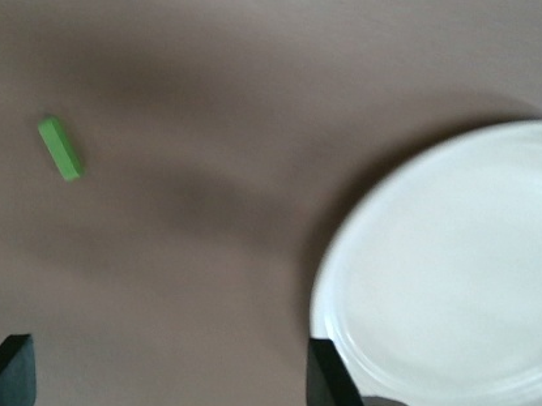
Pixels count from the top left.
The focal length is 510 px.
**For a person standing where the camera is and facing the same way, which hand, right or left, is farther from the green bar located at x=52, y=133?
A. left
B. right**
B

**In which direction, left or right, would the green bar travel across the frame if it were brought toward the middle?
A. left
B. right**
B

